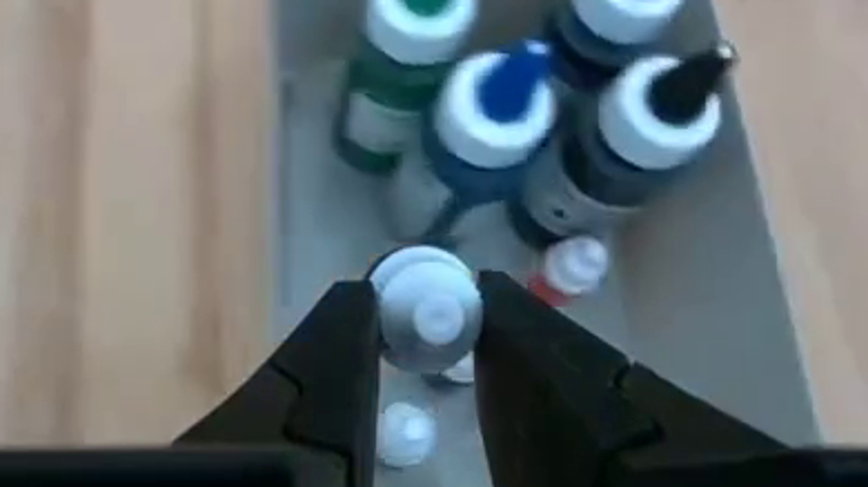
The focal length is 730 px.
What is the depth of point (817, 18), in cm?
32.5
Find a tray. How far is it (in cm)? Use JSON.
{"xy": [688, 307], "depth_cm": 23.7}
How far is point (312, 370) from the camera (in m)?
0.073
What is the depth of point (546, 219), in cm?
24.5
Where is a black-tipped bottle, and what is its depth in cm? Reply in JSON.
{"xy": [644, 130], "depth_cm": 18.4}
